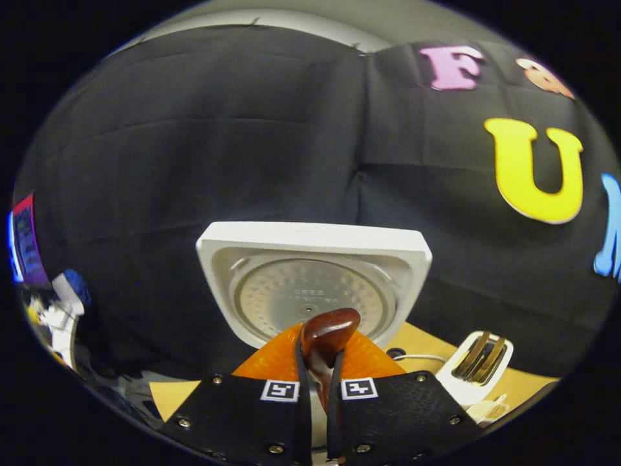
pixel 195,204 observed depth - 69.2 cm
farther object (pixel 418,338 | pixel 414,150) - pixel 414,150
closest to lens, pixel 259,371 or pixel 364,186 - pixel 259,371
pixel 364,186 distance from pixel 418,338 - 57.7 cm
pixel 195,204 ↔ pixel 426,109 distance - 88.7 cm
